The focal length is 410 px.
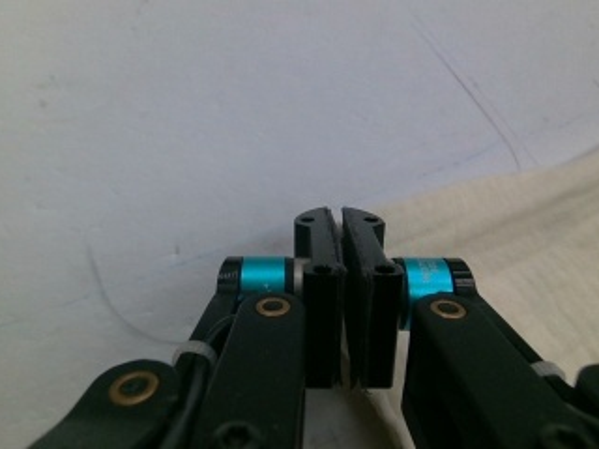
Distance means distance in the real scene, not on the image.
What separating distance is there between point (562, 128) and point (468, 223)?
0.215 ft

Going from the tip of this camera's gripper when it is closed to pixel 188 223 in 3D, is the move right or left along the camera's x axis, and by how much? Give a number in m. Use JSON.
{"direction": "left", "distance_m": 0.041}

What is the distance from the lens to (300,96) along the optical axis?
147 mm

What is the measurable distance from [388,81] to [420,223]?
0.06 metres

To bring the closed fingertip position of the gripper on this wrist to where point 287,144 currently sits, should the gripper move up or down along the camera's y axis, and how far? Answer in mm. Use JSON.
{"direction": "up", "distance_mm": 34}

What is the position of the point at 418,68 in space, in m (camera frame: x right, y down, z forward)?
(0.047, -0.062, 0.162)

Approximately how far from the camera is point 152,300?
0.351ft

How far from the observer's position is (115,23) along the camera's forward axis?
153 mm

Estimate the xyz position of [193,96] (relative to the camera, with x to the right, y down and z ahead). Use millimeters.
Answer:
(-37, -45, 141)

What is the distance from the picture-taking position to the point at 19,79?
0.444 feet

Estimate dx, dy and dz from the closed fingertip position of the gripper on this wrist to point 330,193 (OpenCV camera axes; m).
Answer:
(0.001, -0.017, 0.016)

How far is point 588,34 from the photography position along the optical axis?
187mm

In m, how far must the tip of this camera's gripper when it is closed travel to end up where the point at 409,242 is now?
0.03

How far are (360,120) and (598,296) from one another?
0.09 metres

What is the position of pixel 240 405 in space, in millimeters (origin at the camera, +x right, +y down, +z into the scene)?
(-7, 23, 50)

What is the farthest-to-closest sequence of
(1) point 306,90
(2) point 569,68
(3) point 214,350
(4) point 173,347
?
(2) point 569,68 → (1) point 306,90 → (4) point 173,347 → (3) point 214,350

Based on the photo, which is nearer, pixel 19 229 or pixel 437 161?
pixel 19 229

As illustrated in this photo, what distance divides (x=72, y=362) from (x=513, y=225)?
0.13m

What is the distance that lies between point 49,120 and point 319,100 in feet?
0.30

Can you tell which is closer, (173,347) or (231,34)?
(173,347)

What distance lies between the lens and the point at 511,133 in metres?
0.15

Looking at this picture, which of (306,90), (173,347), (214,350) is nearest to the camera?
(214,350)

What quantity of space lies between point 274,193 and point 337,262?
0.05 metres

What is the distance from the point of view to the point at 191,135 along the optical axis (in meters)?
0.13

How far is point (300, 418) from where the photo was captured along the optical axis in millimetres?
54

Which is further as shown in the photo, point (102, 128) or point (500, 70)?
point (500, 70)

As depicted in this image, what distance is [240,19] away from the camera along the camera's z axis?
163 mm
